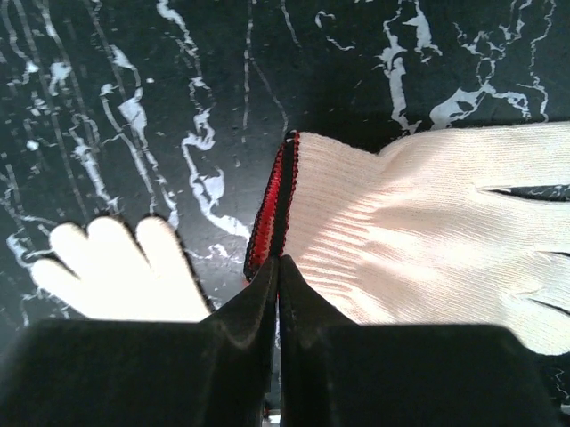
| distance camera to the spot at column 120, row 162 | 217 mm |
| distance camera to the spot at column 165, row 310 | 261 mm |
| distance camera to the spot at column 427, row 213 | 186 mm |
